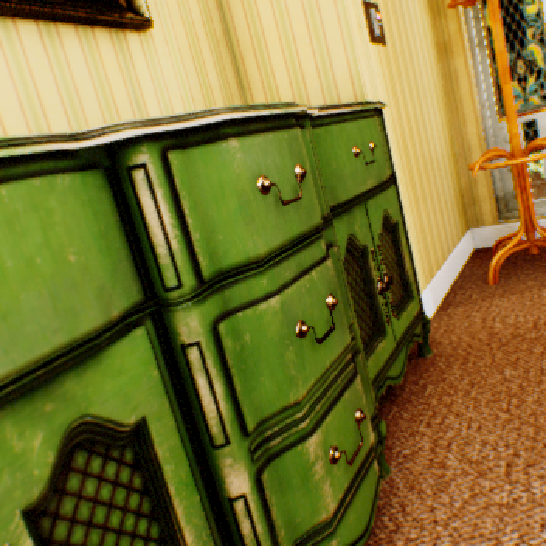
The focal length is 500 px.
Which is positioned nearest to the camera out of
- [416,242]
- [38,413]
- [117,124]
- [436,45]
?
[38,413]

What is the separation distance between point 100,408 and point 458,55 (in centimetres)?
368

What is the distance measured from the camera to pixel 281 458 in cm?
110

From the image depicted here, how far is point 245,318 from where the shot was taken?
1.03 m

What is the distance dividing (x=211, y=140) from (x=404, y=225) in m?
1.45

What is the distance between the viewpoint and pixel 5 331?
0.68 metres

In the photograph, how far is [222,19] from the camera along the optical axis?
8.42 ft

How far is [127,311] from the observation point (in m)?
0.89

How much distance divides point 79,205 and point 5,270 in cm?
17

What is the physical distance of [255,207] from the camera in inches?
40.6

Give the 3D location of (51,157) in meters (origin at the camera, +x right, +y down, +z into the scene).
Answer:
(-0.35, -0.18, 0.78)

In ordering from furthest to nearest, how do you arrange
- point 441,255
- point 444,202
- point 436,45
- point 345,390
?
point 436,45 > point 444,202 > point 441,255 > point 345,390

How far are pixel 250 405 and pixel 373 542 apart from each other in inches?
26.5

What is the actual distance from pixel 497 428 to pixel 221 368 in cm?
120

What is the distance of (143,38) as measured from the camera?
6.83ft

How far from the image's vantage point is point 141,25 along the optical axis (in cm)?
199

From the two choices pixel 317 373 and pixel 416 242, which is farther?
pixel 416 242

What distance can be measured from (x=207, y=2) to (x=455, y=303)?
215 cm

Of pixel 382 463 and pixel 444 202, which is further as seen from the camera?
pixel 444 202

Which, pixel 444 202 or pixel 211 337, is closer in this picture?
pixel 211 337

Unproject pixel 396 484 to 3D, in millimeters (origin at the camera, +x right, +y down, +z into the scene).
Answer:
(389, 665, 1595)

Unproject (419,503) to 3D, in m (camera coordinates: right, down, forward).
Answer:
(0.43, 0.68, 1.49)

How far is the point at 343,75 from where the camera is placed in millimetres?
2351
